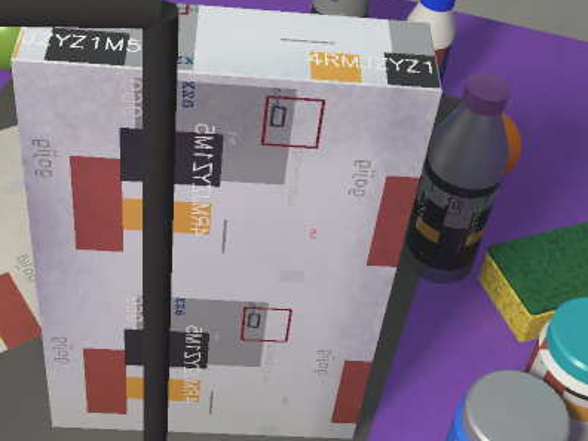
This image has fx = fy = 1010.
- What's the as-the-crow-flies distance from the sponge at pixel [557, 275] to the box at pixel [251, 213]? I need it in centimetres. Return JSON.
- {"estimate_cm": 31.5}
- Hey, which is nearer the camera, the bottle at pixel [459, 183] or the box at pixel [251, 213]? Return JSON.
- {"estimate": "box"}
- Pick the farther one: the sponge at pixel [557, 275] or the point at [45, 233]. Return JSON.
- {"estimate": "sponge at pixel [557, 275]"}
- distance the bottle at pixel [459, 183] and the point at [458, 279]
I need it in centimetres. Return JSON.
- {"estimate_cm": 10.6}
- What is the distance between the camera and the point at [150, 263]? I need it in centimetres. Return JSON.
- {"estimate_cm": 33.2}
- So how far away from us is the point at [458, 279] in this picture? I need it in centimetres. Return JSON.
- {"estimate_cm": 77.6}
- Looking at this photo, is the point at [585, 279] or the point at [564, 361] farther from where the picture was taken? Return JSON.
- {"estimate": "point at [585, 279]"}
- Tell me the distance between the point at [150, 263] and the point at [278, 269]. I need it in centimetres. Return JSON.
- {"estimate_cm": 22.0}
